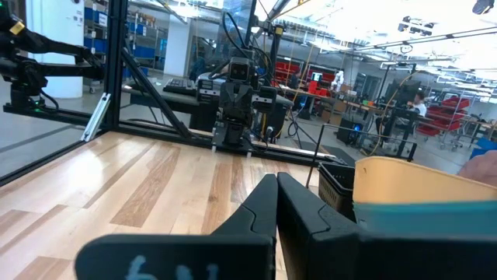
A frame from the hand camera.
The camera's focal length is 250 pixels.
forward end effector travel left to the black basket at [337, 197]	248 mm.
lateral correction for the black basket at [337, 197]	Right 125 mm.
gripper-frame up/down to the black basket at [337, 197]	Down 168 mm.
